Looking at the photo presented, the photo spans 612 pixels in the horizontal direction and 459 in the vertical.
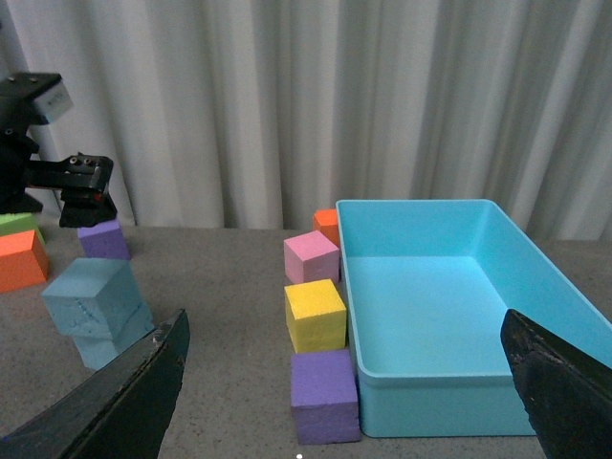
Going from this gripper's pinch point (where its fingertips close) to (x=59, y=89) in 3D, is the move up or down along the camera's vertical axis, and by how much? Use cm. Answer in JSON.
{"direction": "up", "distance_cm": 14.1}

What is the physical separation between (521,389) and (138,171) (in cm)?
70.7

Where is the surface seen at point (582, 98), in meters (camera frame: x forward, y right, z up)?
(0.609, 0.446, 0.219)

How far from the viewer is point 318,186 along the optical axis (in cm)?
70.9

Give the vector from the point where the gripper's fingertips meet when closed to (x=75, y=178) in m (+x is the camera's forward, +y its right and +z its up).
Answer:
(0.211, -0.199, 0.069)

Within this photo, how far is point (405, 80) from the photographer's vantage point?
59.9 cm

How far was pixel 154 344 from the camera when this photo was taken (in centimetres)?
8.2

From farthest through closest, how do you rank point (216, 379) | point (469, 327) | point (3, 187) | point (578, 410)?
point (469, 327), point (216, 379), point (3, 187), point (578, 410)

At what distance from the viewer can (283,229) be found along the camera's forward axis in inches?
27.90

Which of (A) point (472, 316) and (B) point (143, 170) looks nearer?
(A) point (472, 316)

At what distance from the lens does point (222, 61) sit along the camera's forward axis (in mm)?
603

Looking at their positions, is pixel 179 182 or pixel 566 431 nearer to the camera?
pixel 566 431

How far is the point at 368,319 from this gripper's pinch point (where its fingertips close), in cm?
41.2

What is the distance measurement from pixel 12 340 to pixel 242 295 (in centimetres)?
28.9

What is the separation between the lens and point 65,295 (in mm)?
363

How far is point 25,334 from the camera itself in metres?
0.483

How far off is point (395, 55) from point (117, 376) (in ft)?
2.097

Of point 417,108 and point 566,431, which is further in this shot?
point 417,108

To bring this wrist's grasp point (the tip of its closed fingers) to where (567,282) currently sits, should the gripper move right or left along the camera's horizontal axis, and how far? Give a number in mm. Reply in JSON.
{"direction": "right", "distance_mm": 269}

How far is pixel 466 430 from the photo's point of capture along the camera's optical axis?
0.352 m

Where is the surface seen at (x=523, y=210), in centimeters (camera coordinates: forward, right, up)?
(68.0, 39.0, 4.2)

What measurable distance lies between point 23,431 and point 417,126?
63.4 cm

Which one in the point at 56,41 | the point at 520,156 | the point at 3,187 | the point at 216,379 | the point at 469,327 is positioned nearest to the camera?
the point at 3,187

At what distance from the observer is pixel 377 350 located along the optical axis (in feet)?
1.479

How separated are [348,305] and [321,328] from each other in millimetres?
52

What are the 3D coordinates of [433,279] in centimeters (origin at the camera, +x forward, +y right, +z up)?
(57.0, 19.0, -6.8)

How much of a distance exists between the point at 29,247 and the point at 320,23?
21.47 inches
